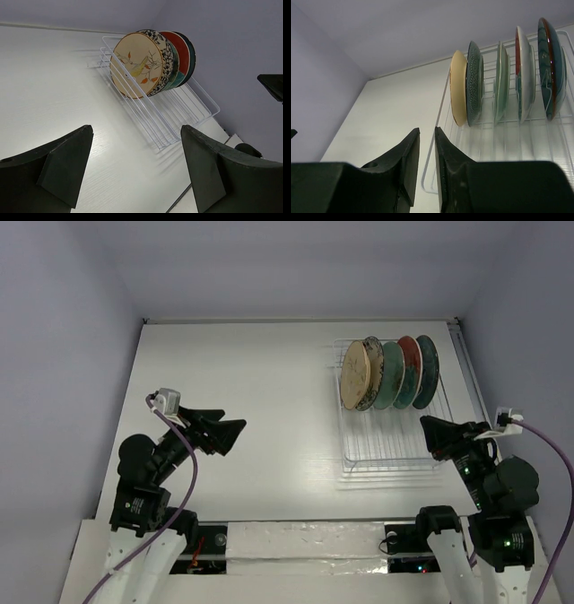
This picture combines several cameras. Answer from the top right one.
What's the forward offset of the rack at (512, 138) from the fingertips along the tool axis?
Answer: Around 13.6 cm to go.
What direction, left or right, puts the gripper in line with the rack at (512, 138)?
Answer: Right for the rack at (512, 138).
